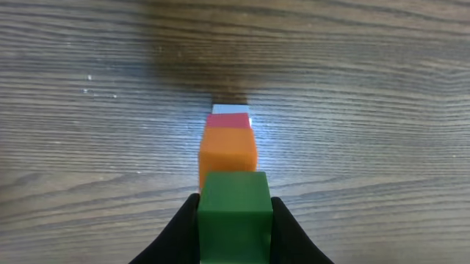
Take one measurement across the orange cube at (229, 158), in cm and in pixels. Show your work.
Real size ≈ 2.6 cm
Edge pixels: (199, 158), (256, 158)
Size in the image = 256 - 199 = 57 px
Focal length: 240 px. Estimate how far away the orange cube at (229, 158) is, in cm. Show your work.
Depth = focal length * real size / size in the image = 240 * 2.6 / 57 = 10.9 cm
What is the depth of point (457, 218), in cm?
22.6
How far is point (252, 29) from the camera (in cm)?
15.4
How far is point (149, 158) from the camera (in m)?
0.192
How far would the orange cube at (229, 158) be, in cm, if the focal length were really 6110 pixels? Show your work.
Depth = focal length * real size / size in the image = 6110 * 2.6 / 57 = 278.7 cm
